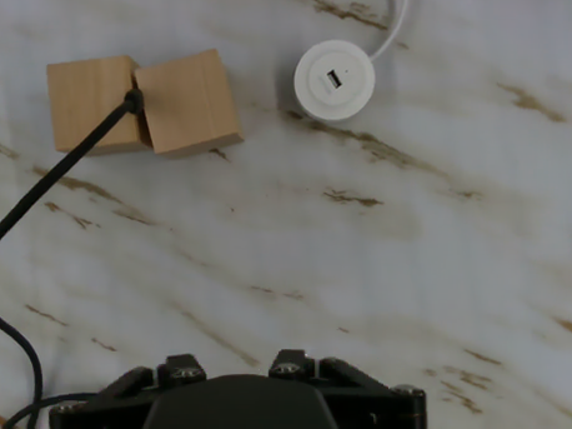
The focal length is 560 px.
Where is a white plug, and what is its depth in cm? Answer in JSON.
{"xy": [334, 74], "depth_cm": 42.0}
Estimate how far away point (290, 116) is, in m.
0.443
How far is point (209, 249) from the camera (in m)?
0.451
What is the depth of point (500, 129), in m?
0.430
